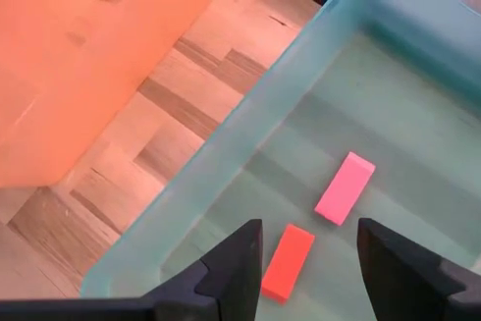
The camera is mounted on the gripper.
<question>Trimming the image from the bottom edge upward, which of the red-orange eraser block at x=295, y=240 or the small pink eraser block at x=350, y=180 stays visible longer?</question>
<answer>the small pink eraser block</answer>
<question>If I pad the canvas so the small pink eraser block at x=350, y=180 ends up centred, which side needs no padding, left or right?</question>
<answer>left</answer>
